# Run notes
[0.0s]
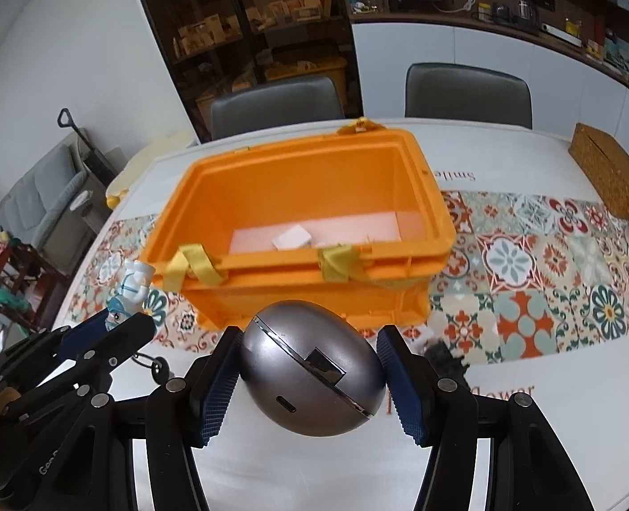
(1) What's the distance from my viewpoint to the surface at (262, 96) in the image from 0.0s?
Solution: The depth is 25.6 in.
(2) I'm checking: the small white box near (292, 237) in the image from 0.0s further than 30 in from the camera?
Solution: No.
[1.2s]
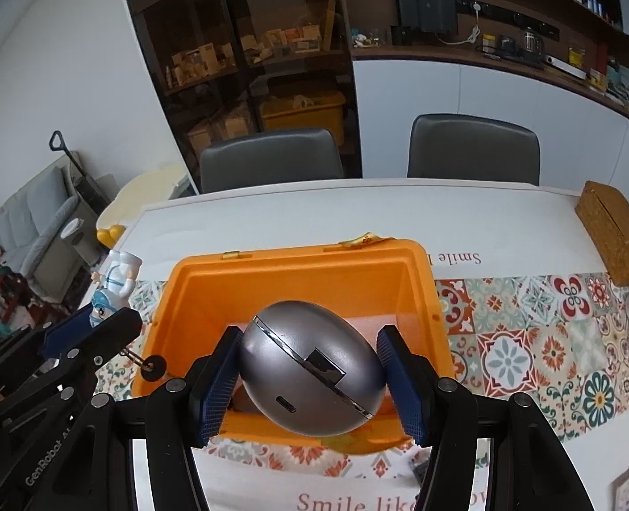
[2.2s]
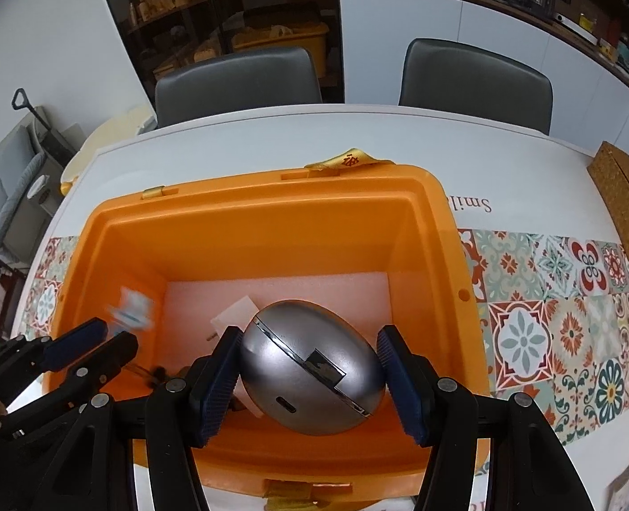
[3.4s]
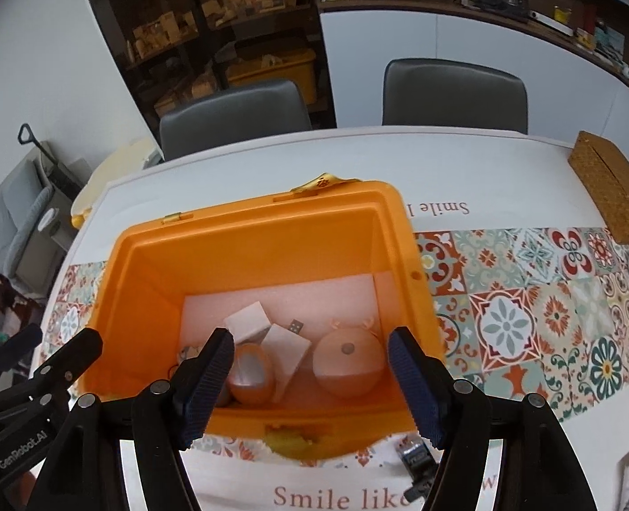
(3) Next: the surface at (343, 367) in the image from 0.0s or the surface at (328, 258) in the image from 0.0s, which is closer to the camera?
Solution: Pretty sure it's the surface at (343, 367) in the image from 0.0s.
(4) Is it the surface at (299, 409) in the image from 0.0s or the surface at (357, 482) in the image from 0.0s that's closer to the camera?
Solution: The surface at (299, 409) in the image from 0.0s is the nearer one.
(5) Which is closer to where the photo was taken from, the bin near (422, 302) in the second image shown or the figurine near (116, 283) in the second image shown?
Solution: The figurine, by the look of it.
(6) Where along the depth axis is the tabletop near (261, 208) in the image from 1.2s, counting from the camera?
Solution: Estimated at 24.2 in.
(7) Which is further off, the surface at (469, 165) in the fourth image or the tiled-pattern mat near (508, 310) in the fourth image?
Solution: My answer is the surface at (469, 165) in the fourth image.
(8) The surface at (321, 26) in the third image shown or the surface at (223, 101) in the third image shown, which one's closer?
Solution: That would be the surface at (223, 101) in the third image shown.
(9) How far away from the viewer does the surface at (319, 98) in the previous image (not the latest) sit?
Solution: It's about 19.3 in away.
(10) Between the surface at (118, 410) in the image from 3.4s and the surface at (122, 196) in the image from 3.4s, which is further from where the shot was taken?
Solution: The surface at (122, 196) in the image from 3.4s is more distant.
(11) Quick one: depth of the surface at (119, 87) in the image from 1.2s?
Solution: I'd estimate 43.5 in.
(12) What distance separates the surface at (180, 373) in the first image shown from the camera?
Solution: It's roughly 12.3 in from the lens.
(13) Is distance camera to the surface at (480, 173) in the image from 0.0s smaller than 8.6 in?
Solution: No.
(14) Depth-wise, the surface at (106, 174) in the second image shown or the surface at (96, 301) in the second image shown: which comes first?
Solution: That's the surface at (96, 301) in the second image shown.
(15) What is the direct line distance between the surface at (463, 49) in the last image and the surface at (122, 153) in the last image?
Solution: It comes to 73.2 in.
